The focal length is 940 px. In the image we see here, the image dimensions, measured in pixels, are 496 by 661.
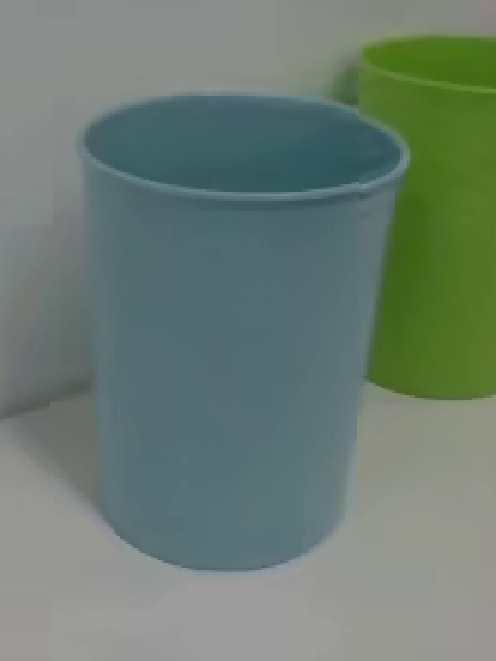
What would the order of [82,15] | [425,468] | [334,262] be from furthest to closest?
[425,468]
[82,15]
[334,262]

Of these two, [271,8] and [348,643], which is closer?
[348,643]

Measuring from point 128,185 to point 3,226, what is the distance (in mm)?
192

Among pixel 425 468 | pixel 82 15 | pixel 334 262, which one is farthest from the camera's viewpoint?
pixel 425 468

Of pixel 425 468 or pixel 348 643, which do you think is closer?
pixel 348 643

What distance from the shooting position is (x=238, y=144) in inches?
21.86

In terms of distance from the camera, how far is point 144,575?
51.1 cm

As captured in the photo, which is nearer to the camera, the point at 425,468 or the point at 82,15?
the point at 82,15

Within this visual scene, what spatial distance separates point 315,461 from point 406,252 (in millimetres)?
204

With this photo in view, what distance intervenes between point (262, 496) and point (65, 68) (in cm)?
28.1

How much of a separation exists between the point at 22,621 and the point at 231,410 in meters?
0.16

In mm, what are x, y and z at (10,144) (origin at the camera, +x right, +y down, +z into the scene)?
(-144, -112, 567)

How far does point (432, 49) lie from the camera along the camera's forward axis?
71.6 cm

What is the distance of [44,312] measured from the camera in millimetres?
627

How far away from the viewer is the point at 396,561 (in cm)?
53.7

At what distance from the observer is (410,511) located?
0.58 meters

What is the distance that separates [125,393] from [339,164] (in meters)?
0.18

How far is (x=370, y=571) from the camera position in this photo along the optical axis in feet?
1.74

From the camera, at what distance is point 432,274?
653 mm

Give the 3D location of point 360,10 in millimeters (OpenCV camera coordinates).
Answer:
(77, -222, 678)

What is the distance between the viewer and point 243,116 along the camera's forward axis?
1.804 feet

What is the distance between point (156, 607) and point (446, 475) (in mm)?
220

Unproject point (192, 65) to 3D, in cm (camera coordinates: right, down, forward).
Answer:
(-3.7, -17.1, 61.8)
